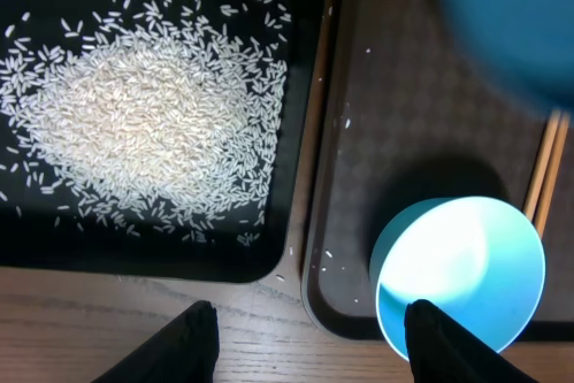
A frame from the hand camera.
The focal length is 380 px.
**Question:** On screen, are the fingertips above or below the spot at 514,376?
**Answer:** Above

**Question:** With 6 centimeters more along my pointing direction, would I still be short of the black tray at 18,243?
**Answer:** Yes

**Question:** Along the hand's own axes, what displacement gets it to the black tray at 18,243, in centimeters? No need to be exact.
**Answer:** Left: 17 centimeters; down: 5 centimeters; forward: 11 centimeters

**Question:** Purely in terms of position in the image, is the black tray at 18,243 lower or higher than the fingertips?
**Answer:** Higher

